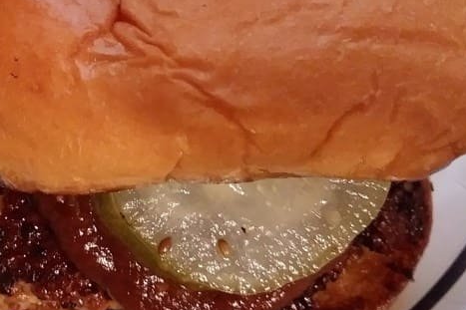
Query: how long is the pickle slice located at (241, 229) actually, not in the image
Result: 4.8 cm.
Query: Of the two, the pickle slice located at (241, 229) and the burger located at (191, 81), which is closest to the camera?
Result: The burger.
